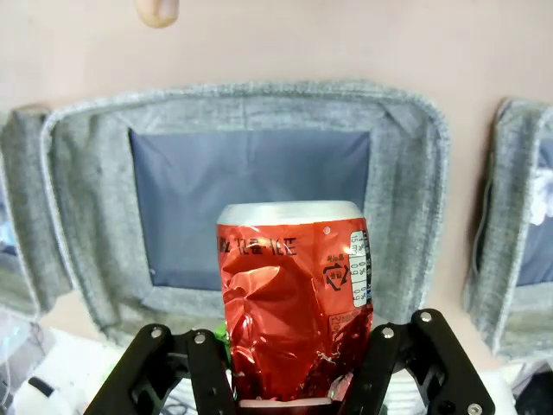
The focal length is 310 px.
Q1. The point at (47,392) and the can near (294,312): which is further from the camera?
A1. The point at (47,392).

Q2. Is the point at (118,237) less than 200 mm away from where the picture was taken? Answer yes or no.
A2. No.

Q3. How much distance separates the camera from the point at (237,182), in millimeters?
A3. 265 mm.

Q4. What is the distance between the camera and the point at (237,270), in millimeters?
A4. 94 mm.

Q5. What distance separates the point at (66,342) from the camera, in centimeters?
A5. 52.7 cm.

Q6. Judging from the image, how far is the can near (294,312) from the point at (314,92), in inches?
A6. 4.8 in.

